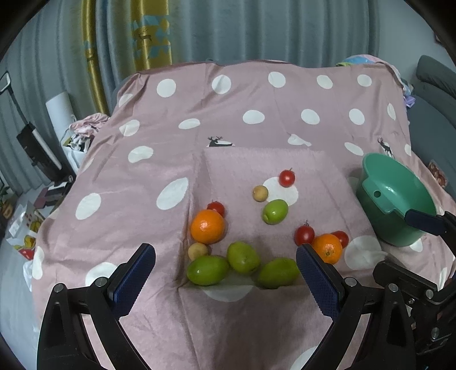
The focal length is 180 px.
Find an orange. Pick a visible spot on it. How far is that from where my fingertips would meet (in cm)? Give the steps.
Where the fingertips would meet: pixel (226, 239), depth ≈ 13.1 cm
Orange: pixel (207, 226), depth ≈ 21.6 cm
Forward = object depth - fingertip depth = 21.6 - 13.1 = 8.5 cm
Right of the fingertips ≈ -2.4 cm
Down from the fingertips ≈ 0.6 cm
Distance = √(forward² + right² + down²) = √(8.5² + (-2.4)² + 0.6²) = 8.9 cm
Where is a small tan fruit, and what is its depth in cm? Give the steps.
Position in the image: (197, 250)
Edges: (187, 254), (209, 245)
Span in the image = √((209 - 187)² + (254 - 245)²) = 24 px
True span ≈ 3.0 cm
Distance = focal length × true span / span in the image = 180 × 3.0 / 24 = 22.5 cm
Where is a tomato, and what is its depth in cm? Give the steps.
Position in the image: (286, 177)
Edges: (286, 169), (286, 187)
Span in the image = 187 - 169 = 18 px
True span ≈ 3.3 cm
Distance = focal length × true span / span in the image = 180 × 3.3 / 18 = 33.0 cm
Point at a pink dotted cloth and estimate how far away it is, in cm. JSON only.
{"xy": [256, 100], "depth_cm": 52.8}
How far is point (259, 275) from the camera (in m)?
0.183
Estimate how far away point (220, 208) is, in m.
0.260
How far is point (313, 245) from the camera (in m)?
0.199
